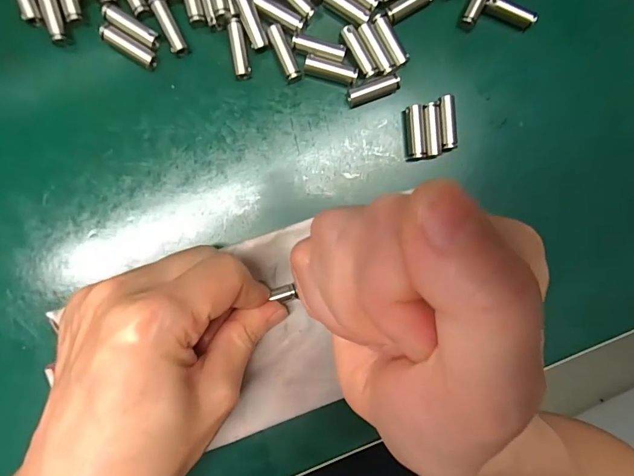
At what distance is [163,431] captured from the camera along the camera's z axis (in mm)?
123

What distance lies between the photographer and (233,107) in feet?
0.598

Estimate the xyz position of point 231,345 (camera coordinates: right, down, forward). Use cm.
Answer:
(-3.4, 4.3, 15.7)

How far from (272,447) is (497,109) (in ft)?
0.657

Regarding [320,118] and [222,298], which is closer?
[222,298]

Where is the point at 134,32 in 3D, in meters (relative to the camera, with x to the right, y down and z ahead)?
(-0.080, -0.090, 0.170)

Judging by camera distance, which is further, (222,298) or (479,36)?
(479,36)

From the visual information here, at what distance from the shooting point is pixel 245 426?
183mm

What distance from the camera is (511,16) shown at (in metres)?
0.185

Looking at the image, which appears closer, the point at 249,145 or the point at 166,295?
the point at 166,295

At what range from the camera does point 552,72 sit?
0.195 metres

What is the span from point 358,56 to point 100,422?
174mm

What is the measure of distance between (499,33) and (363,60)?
0.071 meters

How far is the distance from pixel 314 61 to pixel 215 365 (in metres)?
0.137

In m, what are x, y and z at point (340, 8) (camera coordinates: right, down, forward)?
(0.011, -0.105, 0.179)

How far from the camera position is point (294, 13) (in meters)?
0.176

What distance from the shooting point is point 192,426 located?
0.133m

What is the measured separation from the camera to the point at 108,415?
0.117 metres

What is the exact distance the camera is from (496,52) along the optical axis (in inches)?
7.51

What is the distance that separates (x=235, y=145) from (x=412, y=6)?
0.343 ft

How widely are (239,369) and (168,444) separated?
0.037 m
